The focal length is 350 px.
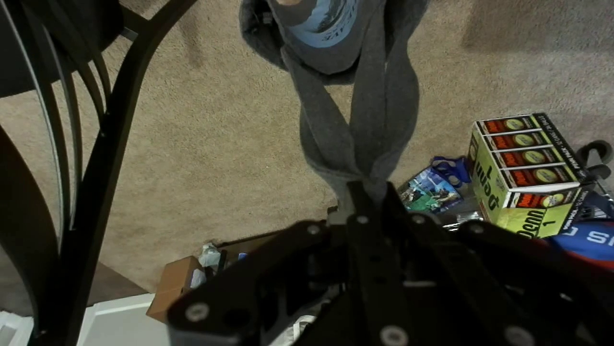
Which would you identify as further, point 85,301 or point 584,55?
point 584,55

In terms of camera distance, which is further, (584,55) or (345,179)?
(584,55)

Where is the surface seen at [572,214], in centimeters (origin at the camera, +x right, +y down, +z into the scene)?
(77.0, 11.9, 103.1)

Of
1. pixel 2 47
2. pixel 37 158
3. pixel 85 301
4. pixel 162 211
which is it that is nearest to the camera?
pixel 85 301

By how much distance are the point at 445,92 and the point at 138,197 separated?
4.287 ft

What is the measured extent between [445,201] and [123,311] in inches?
83.28

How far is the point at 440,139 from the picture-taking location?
4.139 feet

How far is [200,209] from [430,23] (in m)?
1.19

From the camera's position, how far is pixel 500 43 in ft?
3.28

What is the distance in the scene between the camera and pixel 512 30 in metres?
0.97

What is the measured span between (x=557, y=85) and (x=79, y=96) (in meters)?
1.53

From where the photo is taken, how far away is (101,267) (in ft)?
6.60

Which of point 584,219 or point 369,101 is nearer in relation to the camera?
point 369,101

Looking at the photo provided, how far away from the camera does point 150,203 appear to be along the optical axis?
5.140ft

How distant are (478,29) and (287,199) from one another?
3.075 ft

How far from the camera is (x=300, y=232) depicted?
0.12m

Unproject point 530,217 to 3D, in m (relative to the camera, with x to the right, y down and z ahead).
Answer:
(0.659, 0.130, 1.048)

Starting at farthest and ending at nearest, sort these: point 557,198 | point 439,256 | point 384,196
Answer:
point 557,198 → point 384,196 → point 439,256

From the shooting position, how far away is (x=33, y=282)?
0.24 meters

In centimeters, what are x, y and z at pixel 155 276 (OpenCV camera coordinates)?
(-90.6, 60.0, 206.8)

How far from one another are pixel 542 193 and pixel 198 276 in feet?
5.24

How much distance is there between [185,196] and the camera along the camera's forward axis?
5.012ft

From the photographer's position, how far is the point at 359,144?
6.75 inches
